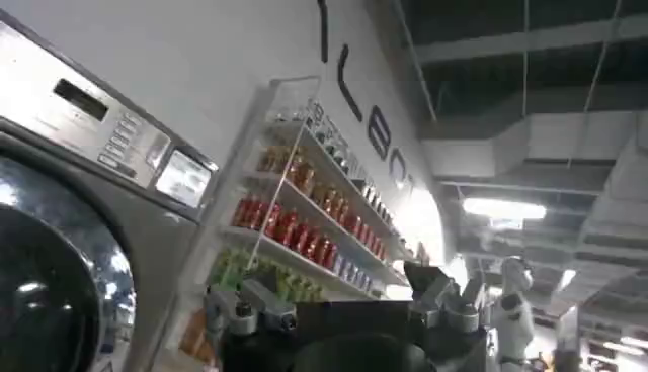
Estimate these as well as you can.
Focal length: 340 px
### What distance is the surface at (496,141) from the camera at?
~441.5 cm.

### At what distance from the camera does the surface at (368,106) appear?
~334.3 cm.

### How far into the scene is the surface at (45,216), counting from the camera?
~47.7 cm.

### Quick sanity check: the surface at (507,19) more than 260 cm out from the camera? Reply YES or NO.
YES.

